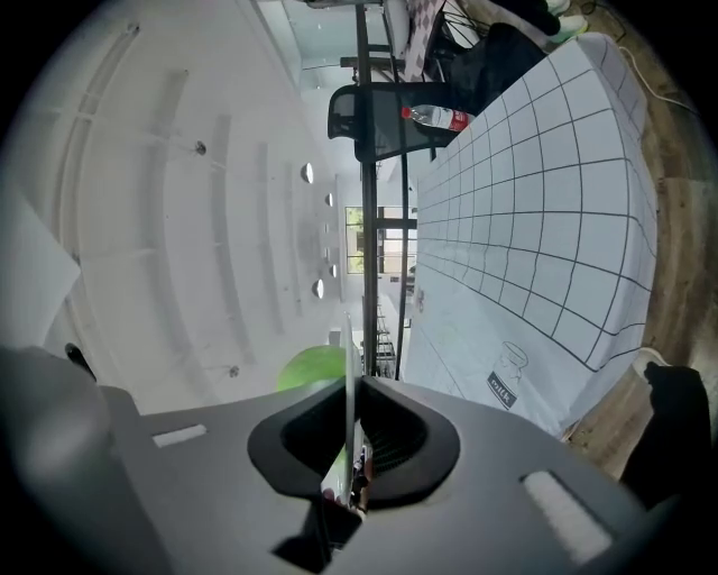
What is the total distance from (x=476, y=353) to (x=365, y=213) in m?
0.774

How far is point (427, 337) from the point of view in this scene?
26.21 inches

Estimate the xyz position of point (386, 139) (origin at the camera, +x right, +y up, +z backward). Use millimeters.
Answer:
(109, 640, -576)

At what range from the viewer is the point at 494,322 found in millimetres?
297

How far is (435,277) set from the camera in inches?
23.27

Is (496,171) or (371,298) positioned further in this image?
(371,298)

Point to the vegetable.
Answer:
(312, 368)

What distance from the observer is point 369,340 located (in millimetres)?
1019

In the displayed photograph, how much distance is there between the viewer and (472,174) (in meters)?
0.323

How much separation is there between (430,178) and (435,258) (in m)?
0.323

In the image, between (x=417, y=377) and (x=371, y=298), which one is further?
(x=371, y=298)

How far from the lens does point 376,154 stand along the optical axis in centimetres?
60.5

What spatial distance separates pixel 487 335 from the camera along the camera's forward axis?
317 millimetres

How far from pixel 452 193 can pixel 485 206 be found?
16.2 cm

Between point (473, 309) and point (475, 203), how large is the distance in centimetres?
25.7

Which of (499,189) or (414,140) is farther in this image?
(414,140)

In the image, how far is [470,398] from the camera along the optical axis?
347mm

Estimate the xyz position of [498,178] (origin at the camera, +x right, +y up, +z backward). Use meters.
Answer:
(0.275, 0.225, -0.246)
